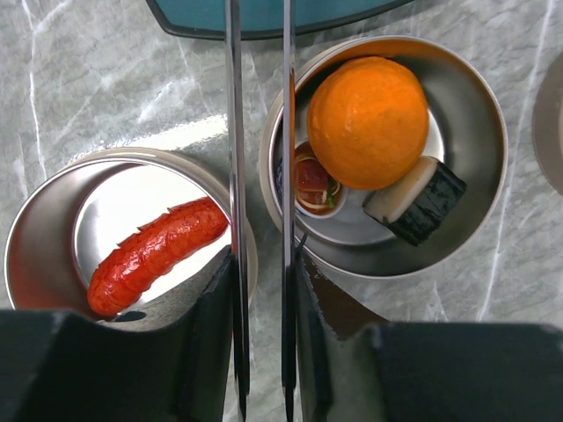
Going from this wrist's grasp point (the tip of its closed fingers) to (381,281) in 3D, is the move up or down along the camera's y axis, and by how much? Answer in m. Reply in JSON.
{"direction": "down", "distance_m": 0.027}

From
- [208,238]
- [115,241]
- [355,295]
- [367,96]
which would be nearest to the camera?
[367,96]

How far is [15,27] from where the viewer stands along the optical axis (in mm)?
187

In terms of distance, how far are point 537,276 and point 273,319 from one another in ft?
0.584

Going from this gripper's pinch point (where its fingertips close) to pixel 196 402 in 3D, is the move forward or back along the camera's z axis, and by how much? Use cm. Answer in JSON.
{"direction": "back", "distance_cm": 7.6}

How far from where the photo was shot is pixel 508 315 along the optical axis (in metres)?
0.230

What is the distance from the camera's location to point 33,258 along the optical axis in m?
0.168

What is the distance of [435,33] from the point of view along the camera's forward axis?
198 millimetres

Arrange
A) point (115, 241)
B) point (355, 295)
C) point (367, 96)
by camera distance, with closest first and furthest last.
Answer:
1. point (367, 96)
2. point (115, 241)
3. point (355, 295)

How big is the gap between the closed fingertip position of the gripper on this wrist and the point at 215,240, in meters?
0.047

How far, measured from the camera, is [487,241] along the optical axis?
22.1cm

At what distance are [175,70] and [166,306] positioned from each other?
0.156m

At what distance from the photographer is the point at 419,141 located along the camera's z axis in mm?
155

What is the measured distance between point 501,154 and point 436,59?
5.2cm

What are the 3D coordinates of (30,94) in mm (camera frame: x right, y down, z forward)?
(-142, -67, 193)

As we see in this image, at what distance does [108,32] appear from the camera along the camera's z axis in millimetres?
189

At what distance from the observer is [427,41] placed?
14.6 centimetres

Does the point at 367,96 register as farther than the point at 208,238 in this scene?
No

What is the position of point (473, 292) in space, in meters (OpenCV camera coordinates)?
(0.128, 0.052, 0.226)

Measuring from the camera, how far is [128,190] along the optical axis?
19.6cm

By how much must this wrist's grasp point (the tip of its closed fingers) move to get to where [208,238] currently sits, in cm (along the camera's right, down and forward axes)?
(-3.2, -0.4, 3.1)

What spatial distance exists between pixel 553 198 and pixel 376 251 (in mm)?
126

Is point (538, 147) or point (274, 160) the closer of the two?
point (274, 160)

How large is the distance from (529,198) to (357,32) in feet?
0.491

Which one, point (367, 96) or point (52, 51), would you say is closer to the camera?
point (367, 96)

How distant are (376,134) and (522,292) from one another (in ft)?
0.549

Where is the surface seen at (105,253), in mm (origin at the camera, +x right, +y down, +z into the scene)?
(-104, 24, 203)
